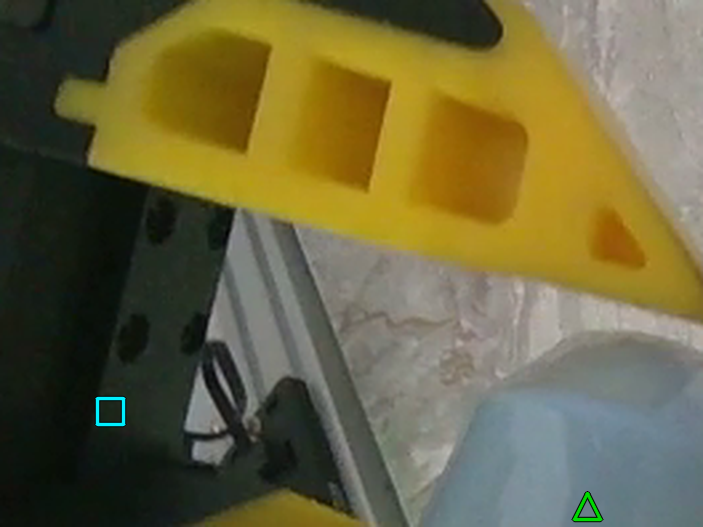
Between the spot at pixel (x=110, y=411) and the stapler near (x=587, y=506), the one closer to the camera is the stapler near (x=587, y=506).
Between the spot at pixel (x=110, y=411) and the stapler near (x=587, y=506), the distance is 83 mm.
